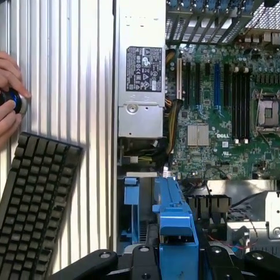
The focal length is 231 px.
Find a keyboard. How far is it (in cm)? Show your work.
Position in the image: (31, 204)
Opposite edges: (0, 204), (61, 222)
Size in the image = sqrt((61 - 0)^2 + (222 - 204)^2) = 64 px
True size: about 12.2 cm
Depth = focal length * true size / size in the image = 231 * 12.2 / 64 = 44.0 cm
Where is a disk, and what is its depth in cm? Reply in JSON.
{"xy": [175, 224], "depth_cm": 12.5}
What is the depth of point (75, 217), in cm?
48.3
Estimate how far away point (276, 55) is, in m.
0.495
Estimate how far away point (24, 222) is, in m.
0.450
